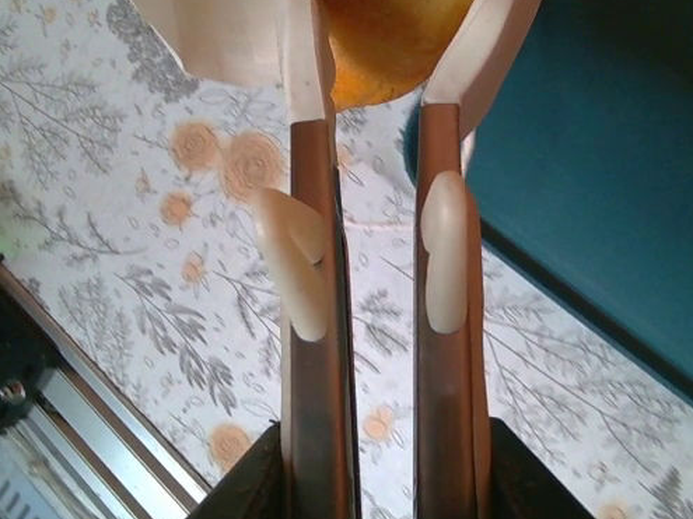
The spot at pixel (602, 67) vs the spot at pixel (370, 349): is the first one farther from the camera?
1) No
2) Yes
1) No

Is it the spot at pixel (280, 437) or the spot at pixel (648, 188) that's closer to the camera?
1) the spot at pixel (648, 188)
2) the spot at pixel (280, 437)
2) the spot at pixel (280, 437)

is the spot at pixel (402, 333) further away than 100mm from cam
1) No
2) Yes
2) Yes

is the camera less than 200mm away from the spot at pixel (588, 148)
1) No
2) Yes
1) No

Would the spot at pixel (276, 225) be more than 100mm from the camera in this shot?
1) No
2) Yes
1) No

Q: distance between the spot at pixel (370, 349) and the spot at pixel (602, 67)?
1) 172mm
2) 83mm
1) 172mm

